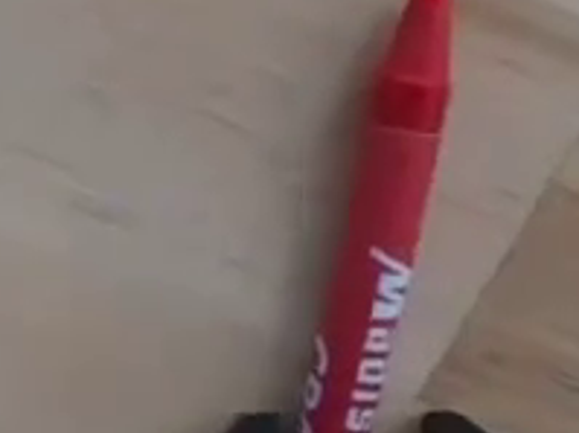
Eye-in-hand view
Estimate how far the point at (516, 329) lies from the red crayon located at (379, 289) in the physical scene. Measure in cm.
1.8 centimeters
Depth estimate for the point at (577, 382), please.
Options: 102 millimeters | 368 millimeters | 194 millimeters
102 millimeters
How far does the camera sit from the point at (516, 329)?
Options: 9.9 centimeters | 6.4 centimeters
9.9 centimeters
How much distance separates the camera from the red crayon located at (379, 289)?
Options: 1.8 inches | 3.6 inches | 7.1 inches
3.6 inches
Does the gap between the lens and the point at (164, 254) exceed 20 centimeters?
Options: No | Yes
No
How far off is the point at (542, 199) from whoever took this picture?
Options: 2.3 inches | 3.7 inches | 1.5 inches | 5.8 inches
3.7 inches
